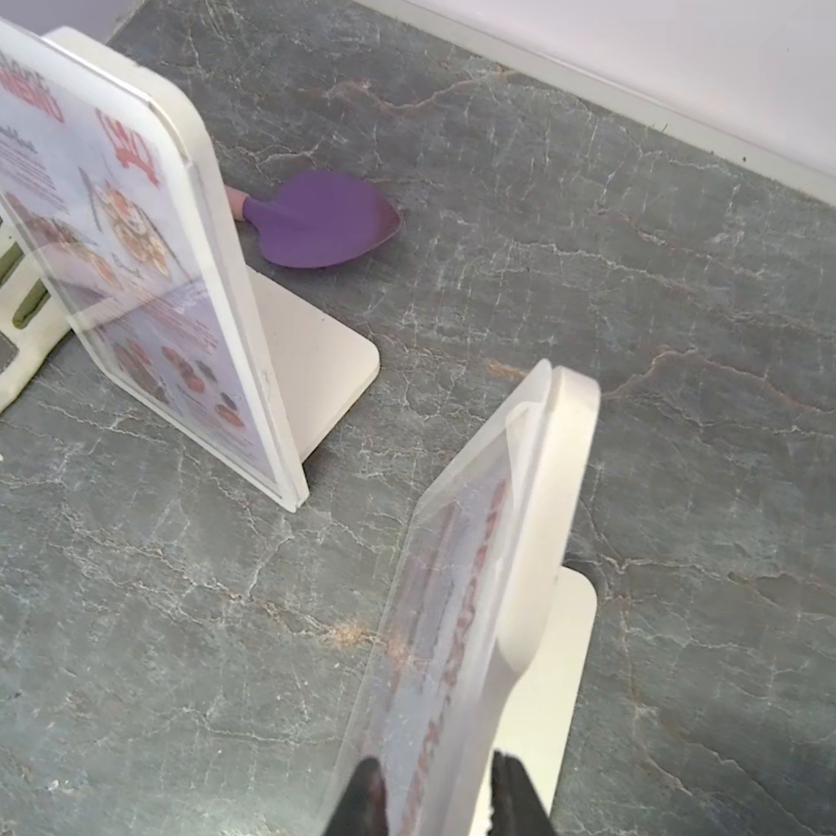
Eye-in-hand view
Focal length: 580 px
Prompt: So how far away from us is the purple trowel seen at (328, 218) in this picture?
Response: Somewhere near 38.2 centimeters.

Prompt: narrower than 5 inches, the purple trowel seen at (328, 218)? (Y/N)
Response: Y

